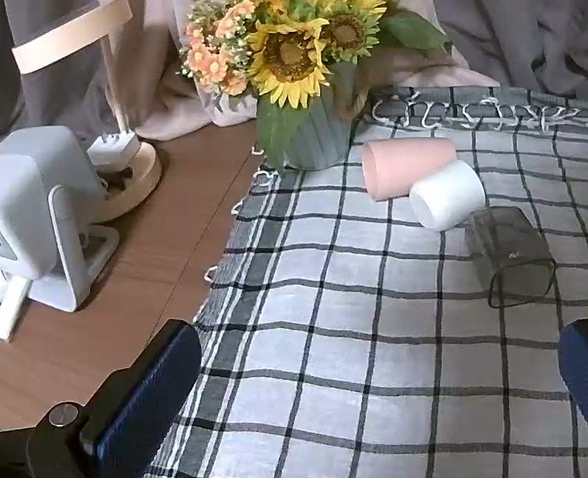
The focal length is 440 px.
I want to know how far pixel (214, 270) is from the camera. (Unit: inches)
Approx. 19.8 inches.
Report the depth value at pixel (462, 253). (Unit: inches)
Approx. 17.4 inches.
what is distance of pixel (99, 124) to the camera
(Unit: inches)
Approx. 30.9 inches.
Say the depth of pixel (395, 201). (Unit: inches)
Approx. 20.5 inches.
